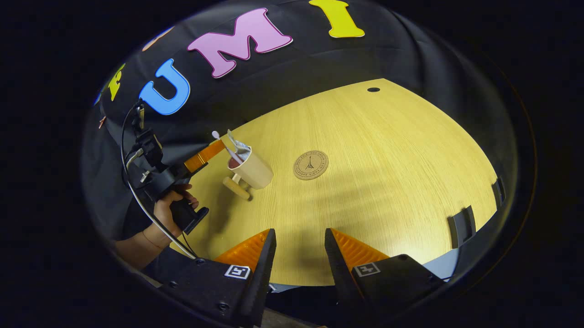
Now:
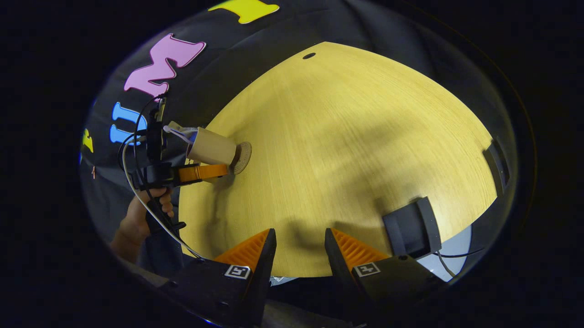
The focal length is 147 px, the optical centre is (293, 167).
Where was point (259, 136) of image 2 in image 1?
[340, 148]
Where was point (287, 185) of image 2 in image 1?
[379, 195]
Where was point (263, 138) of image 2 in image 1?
[344, 150]
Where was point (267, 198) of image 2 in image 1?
[355, 205]
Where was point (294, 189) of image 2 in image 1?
[386, 198]
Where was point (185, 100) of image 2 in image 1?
[242, 88]
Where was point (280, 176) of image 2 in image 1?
[371, 187]
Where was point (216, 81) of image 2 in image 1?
[282, 82]
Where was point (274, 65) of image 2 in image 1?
[339, 87]
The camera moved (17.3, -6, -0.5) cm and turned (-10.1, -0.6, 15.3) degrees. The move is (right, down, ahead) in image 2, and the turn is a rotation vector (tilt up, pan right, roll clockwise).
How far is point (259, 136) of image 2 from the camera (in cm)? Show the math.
In image 1: (340, 148)
Lens distortion: small
With the camera's turn undone = (340, 148) rotated by (10.1, 0.6, -15.3) degrees = (333, 108)
Disparity in x = 333 − 259 = 74 px
Pixels from centre = 333 − 293 = 40 px
Depth = (focal length × move right − pixels from centre × move ahead) / disparity = (147 × 17.3 − 40 × (-0.5)) / 74 = (2543.1 − (-20)) / 74 = 2563.1 / 74 = 34.6 cm
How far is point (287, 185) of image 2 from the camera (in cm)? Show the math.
In image 1: (379, 195)
Lens distortion: too large to triangulate
Estimated depth ≈ 23.8 cm
